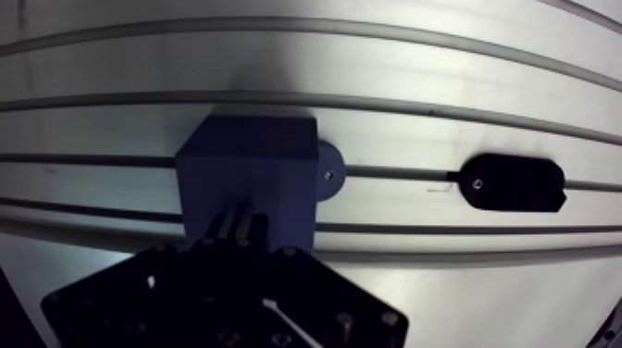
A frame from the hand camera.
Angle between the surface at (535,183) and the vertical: 57 deg
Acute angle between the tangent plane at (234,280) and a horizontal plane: 83 deg
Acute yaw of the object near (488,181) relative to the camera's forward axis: 87 deg
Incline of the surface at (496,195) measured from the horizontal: 14 deg
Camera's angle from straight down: 26 deg
